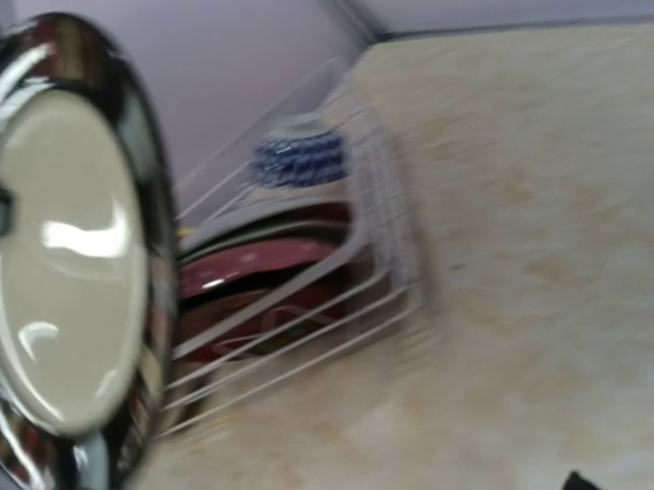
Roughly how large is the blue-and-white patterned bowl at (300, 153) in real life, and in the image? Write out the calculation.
True size ≈ 9.2 cm
Opposite edges: (255, 153), (343, 148)
Size in pixels = sqrt((343 - 255)^2 + (153 - 148)^2) = 88 px
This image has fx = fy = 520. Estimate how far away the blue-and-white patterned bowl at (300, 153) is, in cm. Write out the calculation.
Depth = focal length * true size / size in pixels = 520 * 9.2 / 88 = 54.4 cm
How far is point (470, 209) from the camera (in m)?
0.44
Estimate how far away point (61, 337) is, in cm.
23.6
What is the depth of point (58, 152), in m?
0.23
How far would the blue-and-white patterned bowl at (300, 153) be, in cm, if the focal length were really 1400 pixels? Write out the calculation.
Depth = focal length * true size / size in pixels = 1400 * 9.2 / 88 = 146.4 cm
